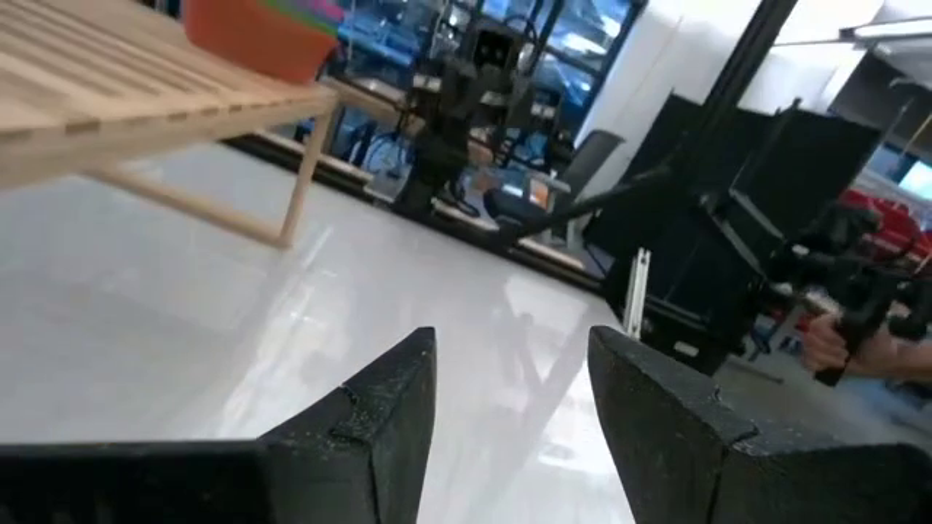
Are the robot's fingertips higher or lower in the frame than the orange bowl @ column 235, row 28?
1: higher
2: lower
2
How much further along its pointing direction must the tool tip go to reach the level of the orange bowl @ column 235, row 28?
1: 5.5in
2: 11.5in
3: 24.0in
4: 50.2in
2
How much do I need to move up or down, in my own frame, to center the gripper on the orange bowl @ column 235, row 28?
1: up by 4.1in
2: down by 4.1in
1
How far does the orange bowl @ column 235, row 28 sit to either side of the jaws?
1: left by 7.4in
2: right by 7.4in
1
